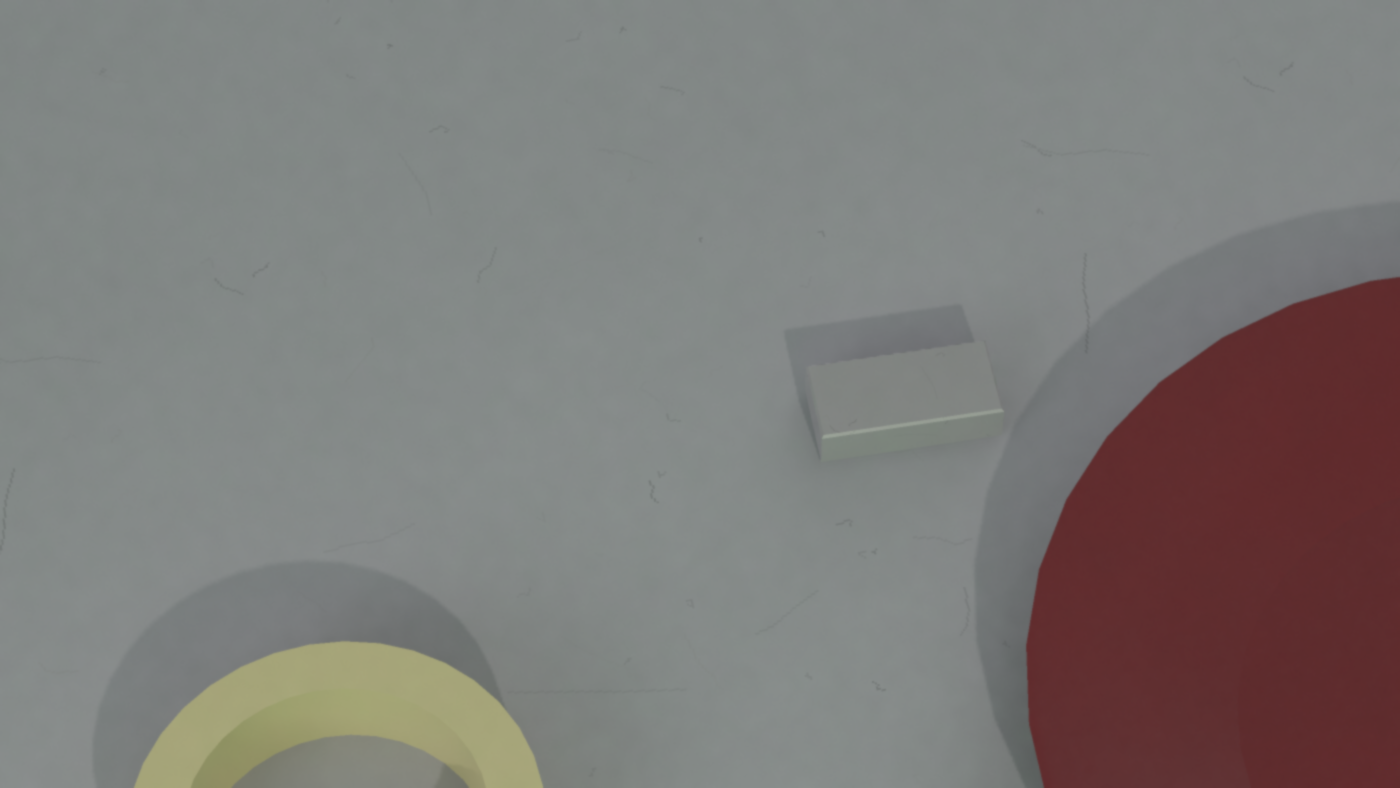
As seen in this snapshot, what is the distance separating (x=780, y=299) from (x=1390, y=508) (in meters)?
0.18

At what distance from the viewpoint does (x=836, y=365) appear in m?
0.98

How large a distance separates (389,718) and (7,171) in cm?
22.1

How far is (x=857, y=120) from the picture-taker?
3.413 ft

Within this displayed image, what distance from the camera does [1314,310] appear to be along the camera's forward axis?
971 millimetres

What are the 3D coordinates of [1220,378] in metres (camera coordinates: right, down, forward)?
(0.138, -0.004, 0.962)

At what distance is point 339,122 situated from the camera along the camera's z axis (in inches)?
41.04

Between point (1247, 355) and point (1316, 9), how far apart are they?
14.5 centimetres

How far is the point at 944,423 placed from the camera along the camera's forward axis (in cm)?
96.8

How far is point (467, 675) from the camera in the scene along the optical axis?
3.079ft

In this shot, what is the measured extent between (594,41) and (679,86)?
3.0 cm

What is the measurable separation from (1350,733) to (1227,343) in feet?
0.37

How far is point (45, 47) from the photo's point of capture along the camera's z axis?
106.0cm

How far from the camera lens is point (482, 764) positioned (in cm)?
89.6

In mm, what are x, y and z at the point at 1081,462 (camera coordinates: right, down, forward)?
(103, 18, 973)

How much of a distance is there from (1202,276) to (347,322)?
23.8 cm

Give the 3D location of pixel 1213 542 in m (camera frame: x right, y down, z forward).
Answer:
(0.134, 0.039, 0.947)

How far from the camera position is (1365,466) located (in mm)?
963
